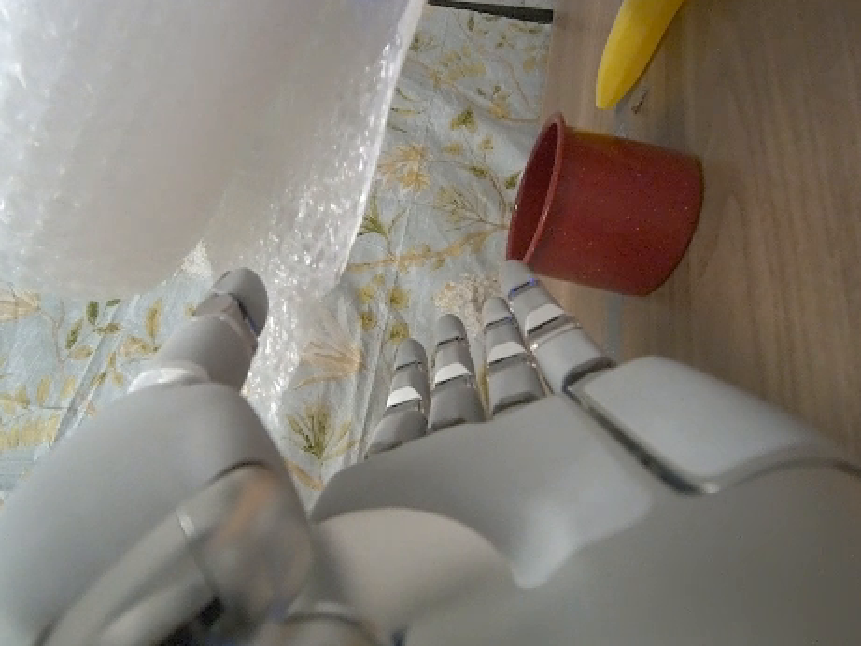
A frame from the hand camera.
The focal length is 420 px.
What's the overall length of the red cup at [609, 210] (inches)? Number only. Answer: 4.1
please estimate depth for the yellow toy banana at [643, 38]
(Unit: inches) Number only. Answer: 11.7
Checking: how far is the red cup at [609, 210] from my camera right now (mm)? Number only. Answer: 216
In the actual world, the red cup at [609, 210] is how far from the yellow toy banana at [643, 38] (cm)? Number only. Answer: 17.1
